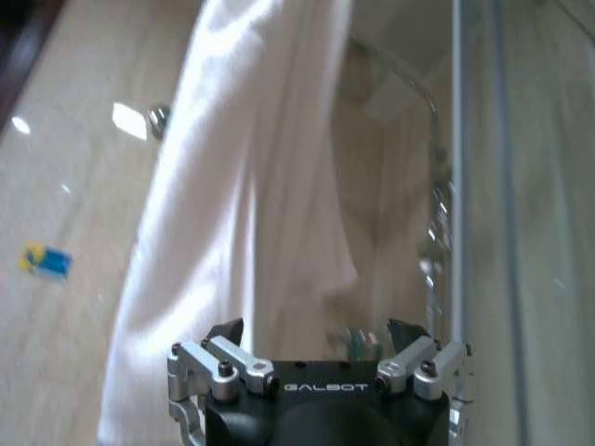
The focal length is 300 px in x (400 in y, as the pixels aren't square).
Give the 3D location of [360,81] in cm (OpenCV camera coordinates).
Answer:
(28.2, -51.8, 142.9)

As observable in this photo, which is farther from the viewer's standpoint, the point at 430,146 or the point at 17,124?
the point at 430,146

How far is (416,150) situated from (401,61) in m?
0.306

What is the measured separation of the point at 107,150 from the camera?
1045 mm

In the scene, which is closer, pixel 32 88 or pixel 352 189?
pixel 32 88

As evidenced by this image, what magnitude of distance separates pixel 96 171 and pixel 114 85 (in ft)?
0.854

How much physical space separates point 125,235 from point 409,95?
4.112ft

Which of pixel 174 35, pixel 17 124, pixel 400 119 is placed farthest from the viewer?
pixel 400 119

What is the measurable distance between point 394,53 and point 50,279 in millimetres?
1420

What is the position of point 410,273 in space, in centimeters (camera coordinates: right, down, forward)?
(42.3, 13.4, 116.5)

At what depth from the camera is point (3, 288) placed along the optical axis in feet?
2.865

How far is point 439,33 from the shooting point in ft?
3.965

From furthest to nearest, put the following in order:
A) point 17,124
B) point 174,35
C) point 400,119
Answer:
point 400,119 > point 174,35 > point 17,124

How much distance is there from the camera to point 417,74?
4.394 feet

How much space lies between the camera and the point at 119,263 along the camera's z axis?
98.9 cm

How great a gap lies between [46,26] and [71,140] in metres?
0.324

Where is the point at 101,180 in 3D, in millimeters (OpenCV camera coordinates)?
(-674, -119, 1020)

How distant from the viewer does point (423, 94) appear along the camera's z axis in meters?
1.336

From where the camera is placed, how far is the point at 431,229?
1.121 metres

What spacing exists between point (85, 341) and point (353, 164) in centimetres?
116.0

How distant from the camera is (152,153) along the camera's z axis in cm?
109.8

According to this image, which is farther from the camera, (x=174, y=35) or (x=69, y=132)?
(x=174, y=35)

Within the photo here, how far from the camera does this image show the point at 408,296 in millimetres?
1148
